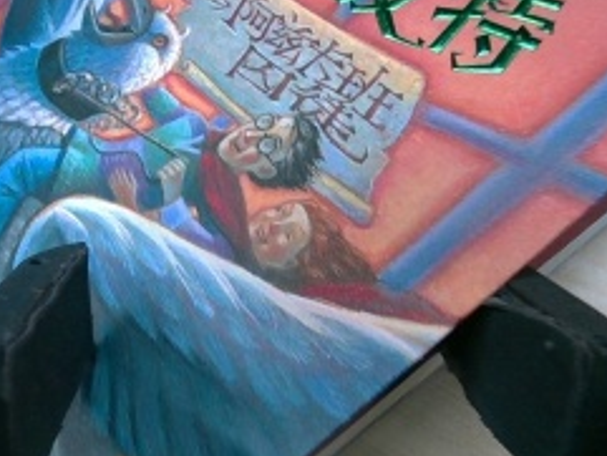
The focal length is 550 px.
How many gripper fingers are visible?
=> Two gripper fingers are visible.
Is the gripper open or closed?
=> The gripper is open, with its fingers well apart.
The colourful illustrated book located at <255, 195> and point <81, 333>: distance, in inches? Tell me briefly.
=> approx 1.5 in
Give me the depth of point <154, 207>. I need it in inches. Tell me briefly.
=> 3.9 in or so.
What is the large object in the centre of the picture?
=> It is a book with a colourful illustrated cover and Chinese writing.
Guess how far point <227, 399> is from the lens. I need it in inches. Tell me briefly.
=> The depth is 3.2 in.
